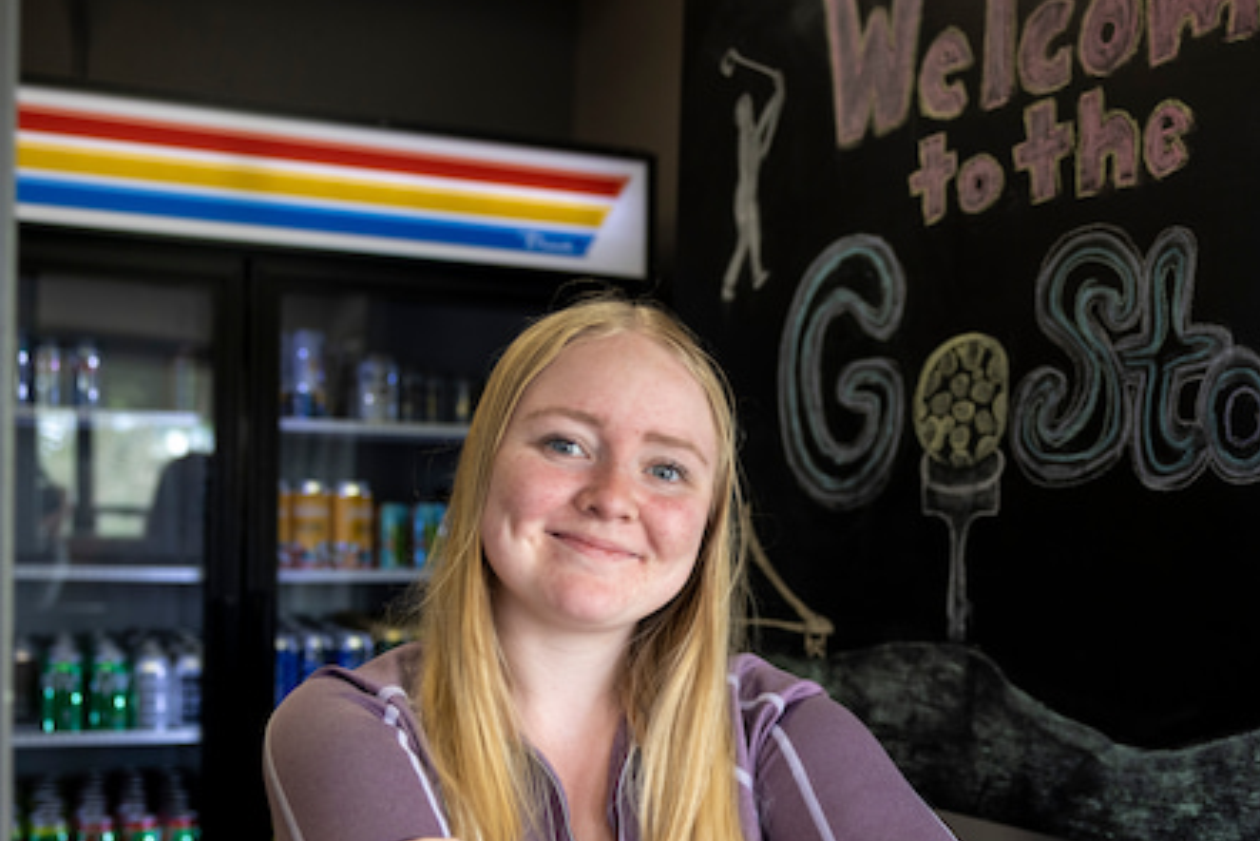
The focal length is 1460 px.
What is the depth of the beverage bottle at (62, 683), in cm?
337.1
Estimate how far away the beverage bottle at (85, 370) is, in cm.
343.9
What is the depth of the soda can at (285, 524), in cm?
353.1
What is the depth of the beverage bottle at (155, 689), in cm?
340.8
